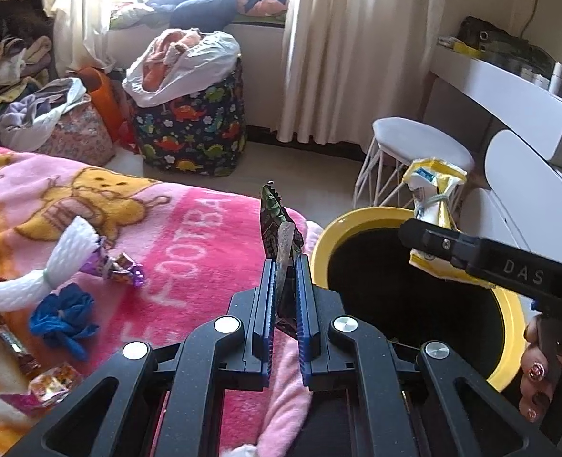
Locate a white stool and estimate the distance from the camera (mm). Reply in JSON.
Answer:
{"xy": [421, 144], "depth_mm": 791}

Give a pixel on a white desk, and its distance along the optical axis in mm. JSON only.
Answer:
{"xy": [502, 96], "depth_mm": 598}

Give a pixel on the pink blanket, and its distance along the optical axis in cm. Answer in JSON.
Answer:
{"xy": [197, 239], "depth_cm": 33.9}

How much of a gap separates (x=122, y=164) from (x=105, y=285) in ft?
4.187

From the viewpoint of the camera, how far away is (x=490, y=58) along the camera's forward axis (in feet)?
2.772

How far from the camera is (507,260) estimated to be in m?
0.103

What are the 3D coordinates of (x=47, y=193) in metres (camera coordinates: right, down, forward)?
(-0.348, -0.042, 0.334)

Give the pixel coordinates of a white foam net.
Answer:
(49, 268)

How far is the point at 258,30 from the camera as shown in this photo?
3.790 ft

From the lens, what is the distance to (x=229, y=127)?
3.920 ft

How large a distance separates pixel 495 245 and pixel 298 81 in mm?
1246

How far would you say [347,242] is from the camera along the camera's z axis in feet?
1.107

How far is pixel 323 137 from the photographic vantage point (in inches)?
54.12

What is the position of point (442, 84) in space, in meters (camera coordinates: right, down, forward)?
(0.783, -0.673, 1.136)

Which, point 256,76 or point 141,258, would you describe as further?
point 256,76

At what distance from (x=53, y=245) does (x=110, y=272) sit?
4.39 inches

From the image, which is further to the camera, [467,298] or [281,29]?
[281,29]

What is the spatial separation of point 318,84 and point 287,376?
1.251 metres

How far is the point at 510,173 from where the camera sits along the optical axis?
0.580m

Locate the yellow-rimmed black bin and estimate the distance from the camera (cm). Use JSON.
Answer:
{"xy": [506, 316], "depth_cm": 26.6}

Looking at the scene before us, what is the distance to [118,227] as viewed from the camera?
0.331m

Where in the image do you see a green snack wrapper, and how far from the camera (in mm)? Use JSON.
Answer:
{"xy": [275, 225], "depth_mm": 128}

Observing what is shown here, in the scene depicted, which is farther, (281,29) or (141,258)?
(281,29)
